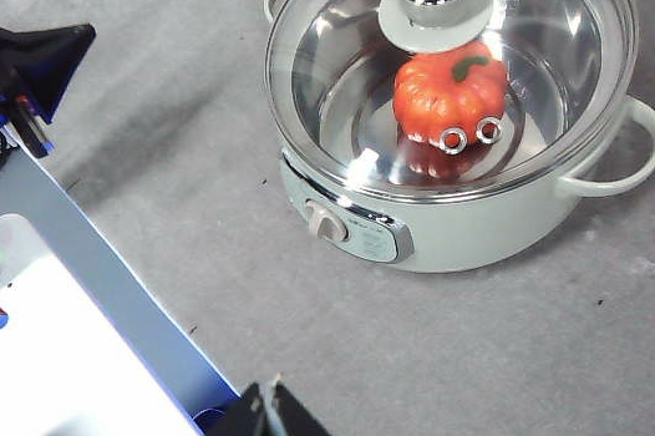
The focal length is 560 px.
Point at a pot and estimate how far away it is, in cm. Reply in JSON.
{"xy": [401, 206], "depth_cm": 35.4}
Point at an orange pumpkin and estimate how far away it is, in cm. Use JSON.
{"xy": [451, 90], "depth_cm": 39.1}
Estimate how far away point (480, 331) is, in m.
0.441
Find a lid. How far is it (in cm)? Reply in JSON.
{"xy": [412, 96], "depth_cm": 40.3}
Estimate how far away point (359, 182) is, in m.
0.364
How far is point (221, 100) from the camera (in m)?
0.585
